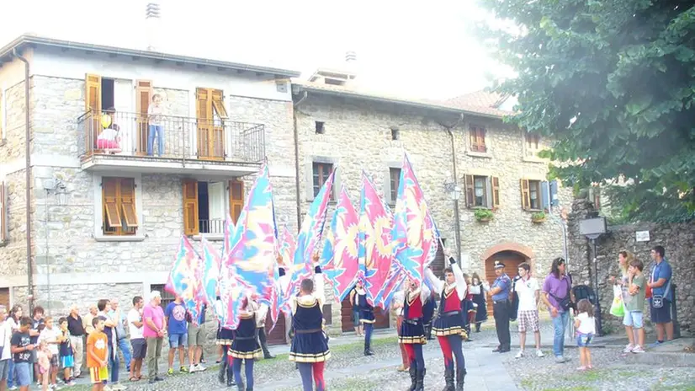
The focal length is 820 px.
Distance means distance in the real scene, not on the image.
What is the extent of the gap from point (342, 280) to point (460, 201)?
1516cm

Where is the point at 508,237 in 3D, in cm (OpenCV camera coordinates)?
(595, 154, 3017)

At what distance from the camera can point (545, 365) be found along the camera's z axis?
45.0ft

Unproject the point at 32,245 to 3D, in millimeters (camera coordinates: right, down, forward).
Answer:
(-7771, 1235, 20156)

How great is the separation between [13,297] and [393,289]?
37.1 feet

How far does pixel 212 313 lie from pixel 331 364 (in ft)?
22.4

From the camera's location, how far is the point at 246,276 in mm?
12148

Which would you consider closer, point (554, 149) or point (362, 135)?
point (554, 149)

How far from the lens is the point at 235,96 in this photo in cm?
2347

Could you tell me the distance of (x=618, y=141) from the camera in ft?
33.8

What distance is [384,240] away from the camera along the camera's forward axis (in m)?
14.4

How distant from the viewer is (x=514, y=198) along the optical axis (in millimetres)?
30766

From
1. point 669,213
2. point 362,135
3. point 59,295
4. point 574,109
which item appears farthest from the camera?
point 362,135

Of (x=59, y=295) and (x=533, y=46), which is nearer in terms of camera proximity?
(x=533, y=46)

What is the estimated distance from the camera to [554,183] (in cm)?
2431

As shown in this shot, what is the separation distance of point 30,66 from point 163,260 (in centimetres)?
596

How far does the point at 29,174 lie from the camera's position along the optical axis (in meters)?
20.3

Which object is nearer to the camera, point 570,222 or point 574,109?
point 574,109

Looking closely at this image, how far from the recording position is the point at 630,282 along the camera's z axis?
14398 millimetres

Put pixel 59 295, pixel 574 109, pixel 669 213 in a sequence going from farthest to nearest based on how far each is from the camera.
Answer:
pixel 59 295 > pixel 669 213 > pixel 574 109

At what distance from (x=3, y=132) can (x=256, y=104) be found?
22.5 ft

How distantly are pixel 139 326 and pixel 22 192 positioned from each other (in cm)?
644

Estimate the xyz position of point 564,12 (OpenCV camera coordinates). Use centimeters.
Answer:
(279, -236, 1052)
